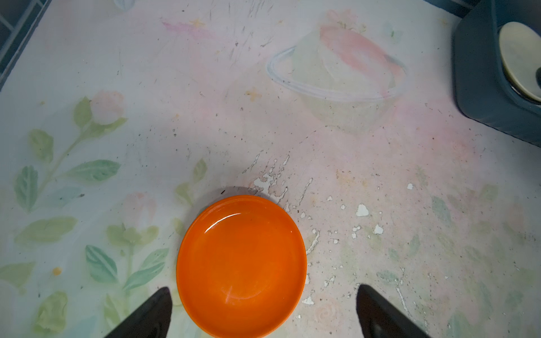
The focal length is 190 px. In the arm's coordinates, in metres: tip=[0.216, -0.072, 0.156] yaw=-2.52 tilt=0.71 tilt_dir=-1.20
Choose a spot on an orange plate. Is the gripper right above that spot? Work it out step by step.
Orange plate: at (241, 263)
Going straight down, the gripper lands at: (235, 256)
Error right in the image ≈ 0.008 m
Error up in the image ≈ -0.008 m
Image right, in the arm's axes = (cos(yaw), sin(yaw)) = (cos(-2.52), sin(-2.52)) = (-0.813, -0.582)
Image up, in the arm's axes = (-sin(yaw), cos(yaw)) = (0.582, -0.813)
Move = error right · image right + error up · image up = 0.008 · (-0.813, -0.582) + (-0.008) · (0.582, -0.813) = (-0.011, 0.002) m
New position = tip + move = (0.216, -0.072) + (-0.011, 0.002) = (0.205, -0.070) m
Distance to move = √((-0.011)² + 0.002²) = 0.011 m
Lined up (within 0.02 m)? 0.011 < 0.02, so yes
